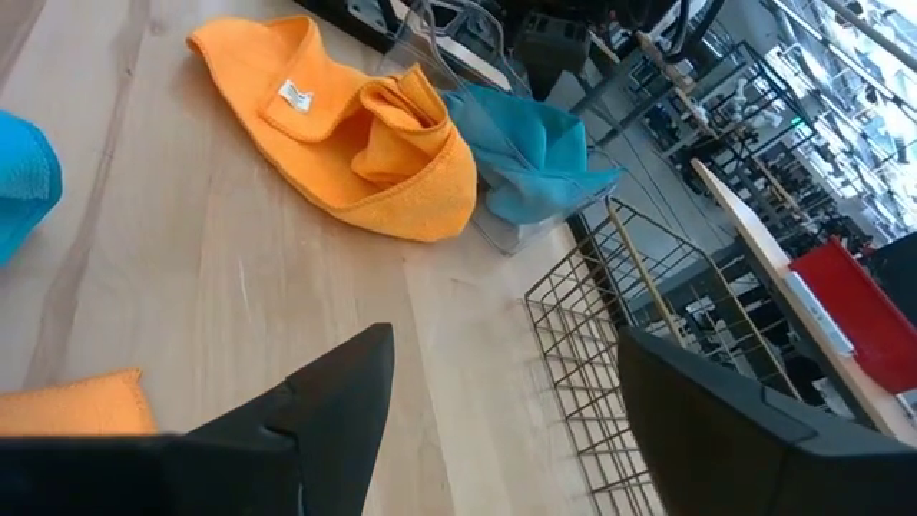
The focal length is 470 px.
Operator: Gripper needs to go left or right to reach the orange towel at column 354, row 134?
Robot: Left.
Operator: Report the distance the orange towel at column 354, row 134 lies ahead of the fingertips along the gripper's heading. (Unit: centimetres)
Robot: Around 27.0 centimetres.
